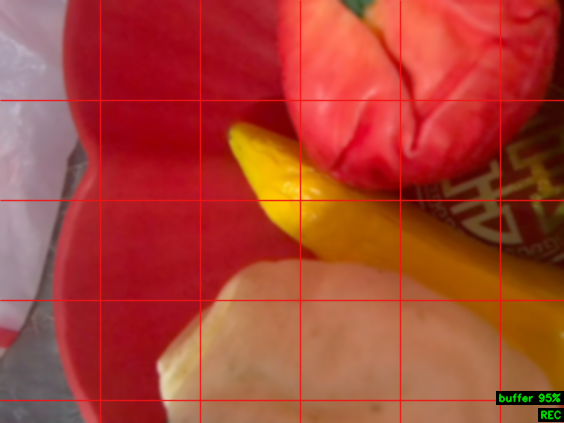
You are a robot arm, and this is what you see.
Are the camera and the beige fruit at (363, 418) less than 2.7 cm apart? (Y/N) N
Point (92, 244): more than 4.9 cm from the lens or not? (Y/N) Y
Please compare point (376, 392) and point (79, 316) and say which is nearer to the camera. point (376, 392)
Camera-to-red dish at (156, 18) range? about 12.7 cm
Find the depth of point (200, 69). about 13.6 cm
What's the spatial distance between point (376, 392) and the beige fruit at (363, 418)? about 0.4 cm
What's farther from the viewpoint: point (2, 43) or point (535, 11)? point (2, 43)
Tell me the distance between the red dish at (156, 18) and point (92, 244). about 6.3 cm
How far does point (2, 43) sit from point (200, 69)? about 7.6 cm
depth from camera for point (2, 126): about 16.9 cm
